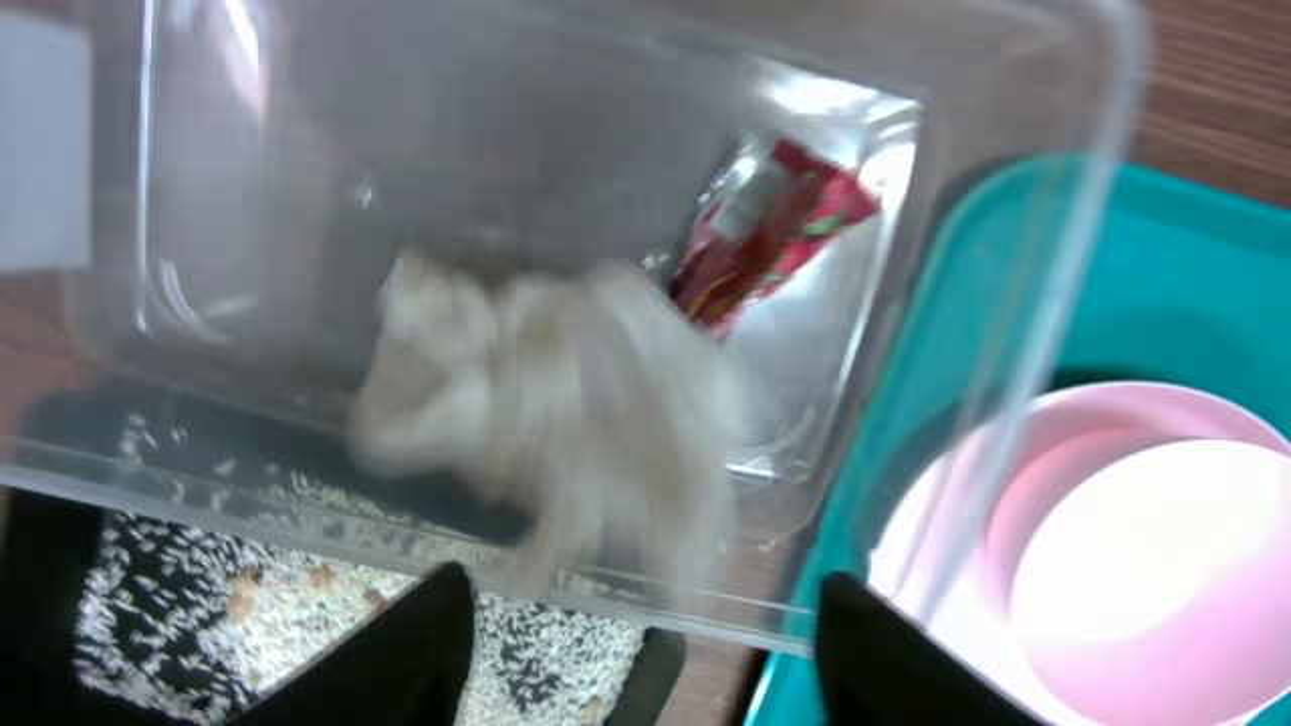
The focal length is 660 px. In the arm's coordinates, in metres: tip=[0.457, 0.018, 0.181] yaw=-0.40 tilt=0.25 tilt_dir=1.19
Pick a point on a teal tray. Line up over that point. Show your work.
Teal tray: pixel (1181, 319)
Going straight down, the gripper lands at: (647, 366)
Error right in the picture ≈ 0.220 m
Error up in the picture ≈ 0.017 m
Picture right, in the arm's axes = (cos(yaw), sin(yaw)) = (cos(-0.40), sin(-0.40)) = (0.921, -0.389)
Picture up, in the arm's axes = (-sin(yaw), cos(yaw)) = (0.389, 0.921)
Move = error right × picture right + error up × picture up = 0.220 × (0.921, -0.389) + 0.017 × (0.389, 0.921) = (0.209, -0.070) m
Target = tip + move = (0.457, 0.018) + (0.209, -0.070) = (0.666, -0.052) m
Length of the move = √(0.209² + (-0.070)²) = 0.220 m
Lined up to begin with (within 0.02 m)? 0.220 ≥ 0.02, so no
